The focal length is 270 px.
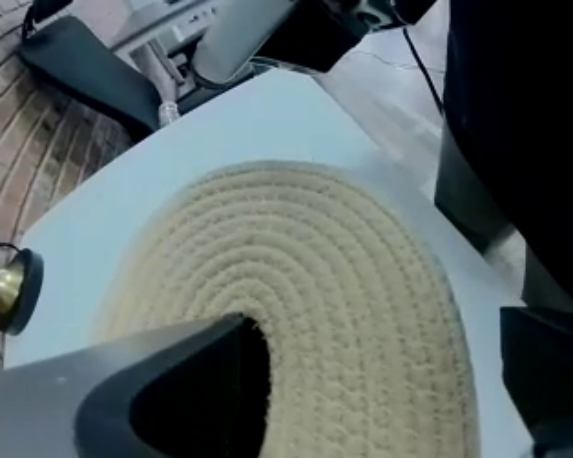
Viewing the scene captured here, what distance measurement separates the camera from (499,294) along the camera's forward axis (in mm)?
172

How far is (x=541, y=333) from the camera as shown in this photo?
0.202 feet

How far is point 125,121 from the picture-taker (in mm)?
779

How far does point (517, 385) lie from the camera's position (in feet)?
0.242

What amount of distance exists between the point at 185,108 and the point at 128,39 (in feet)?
2.144

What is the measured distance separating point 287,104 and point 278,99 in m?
0.023

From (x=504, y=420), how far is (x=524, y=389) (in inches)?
5.00

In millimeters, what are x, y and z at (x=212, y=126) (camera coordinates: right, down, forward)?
(-110, -141, 386)

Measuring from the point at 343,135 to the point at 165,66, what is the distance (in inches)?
91.33

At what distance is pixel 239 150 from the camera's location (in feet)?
1.120

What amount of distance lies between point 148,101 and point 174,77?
1.508 meters

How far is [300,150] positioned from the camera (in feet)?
1.008

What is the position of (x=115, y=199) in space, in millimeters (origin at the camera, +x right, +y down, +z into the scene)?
(-243, -34, 387)

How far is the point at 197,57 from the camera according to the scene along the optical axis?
137mm

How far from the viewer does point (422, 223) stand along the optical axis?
0.726 ft

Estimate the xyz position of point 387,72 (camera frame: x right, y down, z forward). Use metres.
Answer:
(0.589, -0.976, 1.453)

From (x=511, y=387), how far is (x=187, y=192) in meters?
0.170

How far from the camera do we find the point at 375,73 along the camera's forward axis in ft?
4.866
